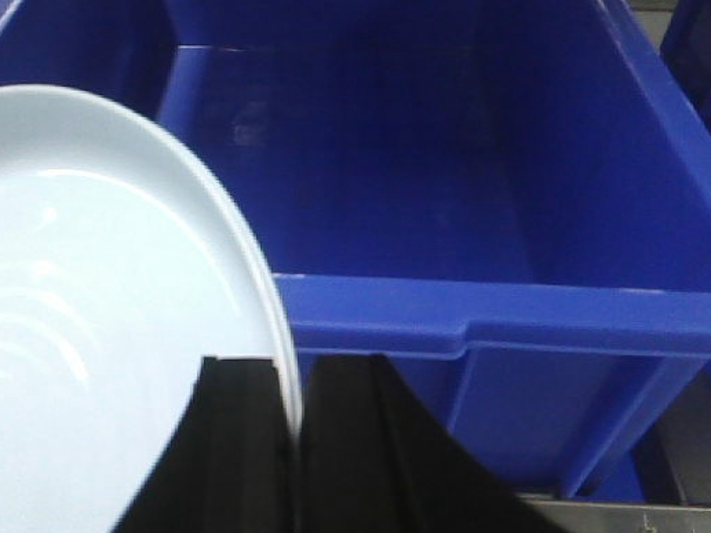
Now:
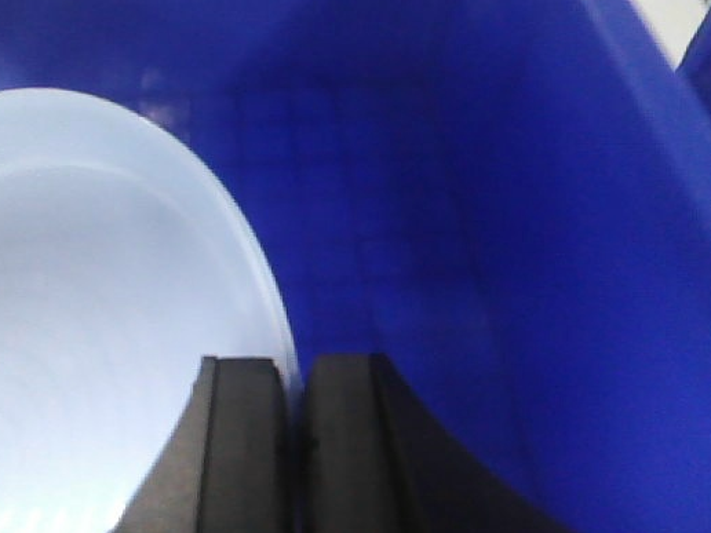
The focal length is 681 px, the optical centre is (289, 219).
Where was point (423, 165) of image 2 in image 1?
[470, 90]
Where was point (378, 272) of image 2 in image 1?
[433, 144]
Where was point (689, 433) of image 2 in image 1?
[593, 128]
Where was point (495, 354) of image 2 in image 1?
[508, 186]
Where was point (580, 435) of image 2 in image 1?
[550, 189]
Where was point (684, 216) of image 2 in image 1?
[591, 15]
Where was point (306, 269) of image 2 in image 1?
[384, 141]
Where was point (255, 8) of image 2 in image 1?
out of view
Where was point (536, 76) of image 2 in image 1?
out of view
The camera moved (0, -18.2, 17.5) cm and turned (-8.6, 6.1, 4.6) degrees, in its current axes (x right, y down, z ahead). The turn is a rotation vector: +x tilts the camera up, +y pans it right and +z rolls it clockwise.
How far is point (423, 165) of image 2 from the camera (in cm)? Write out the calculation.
Same point in image 1: (470, 90)
Lens distortion: small
With the camera's turn undone = (470, 90) rotated by (8.6, -6.1, -4.6) degrees = (385, -27)
Shift in y = -27 - 165 = -192 px
Pixels from centre = -27 - 219 = -246 px
Depth = (focal length * move down - pixels from centre * move ahead) / shift = (681 * (-18.2) - (-246) * 17.5) / (-192) = (-12394.2 - (-4305)) / (-192) = -8089.2 / (-192) = 42.1 cm
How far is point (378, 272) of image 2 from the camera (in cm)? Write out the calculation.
Same point in image 1: (433, 144)
Lens distortion: small
With the camera's turn undone = (433, 144) rotated by (8.6, -6.1, -4.6) degrees = (351, 31)
Shift in y = 31 - 272 = -241 px
Pixels from centre = 31 - 219 = -188 px
Depth = (focal length * move down - pixels from centre * move ahead) / shift = (681 * (-18.2) - (-188) * 17.5) / (-241) = (-12394.2 - (-3290)) / (-241) = -9104.2 / (-241) = 37.8 cm
